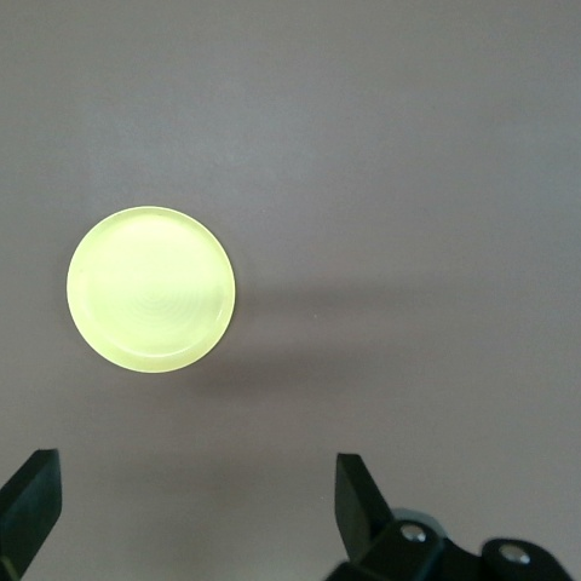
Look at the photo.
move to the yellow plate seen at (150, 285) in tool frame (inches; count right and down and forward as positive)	-3.1, -1.0, +14.9
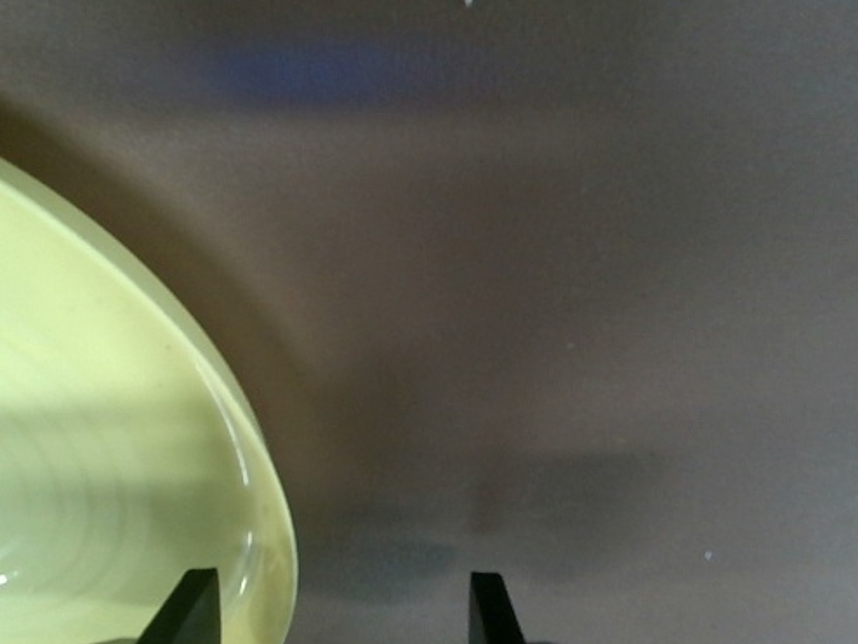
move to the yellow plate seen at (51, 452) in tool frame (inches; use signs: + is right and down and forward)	-2.5, -1.6, -0.6
